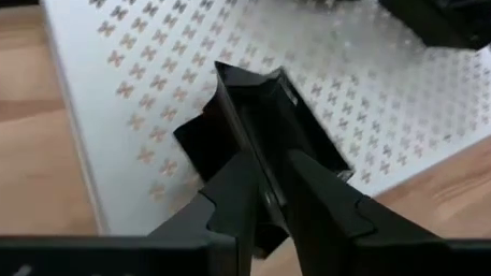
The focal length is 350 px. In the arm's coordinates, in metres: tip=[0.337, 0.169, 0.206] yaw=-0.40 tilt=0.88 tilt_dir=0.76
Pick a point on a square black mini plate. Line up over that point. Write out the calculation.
Square black mini plate: at (258, 120)
Going straight down, the gripper lands at: (208, 199)
Offset right in the image ≈ 0.007 m
Offset up in the image ≈ 0.026 m
Image right, in the arm's axes = (cos(yaw), sin(yaw)) = (cos(-0.40), sin(-0.40)) = (0.921, -0.389)
Image up, in the arm's axes = (-sin(yaw), cos(yaw)) = (0.389, 0.921)
Move = offset right · image right + offset up · image up = 0.007 · (0.921, -0.389) + 0.026 · (0.389, 0.921) = (0.017, 0.021) m
Goal = tip + move = (0.337, 0.169) + (0.017, 0.021) = (0.354, 0.190) m
Length of the move = √(0.017² + 0.021²) = 0.027 m
Already lined up (within 0.02 m)? 0.027 ≥ 0.02, so no
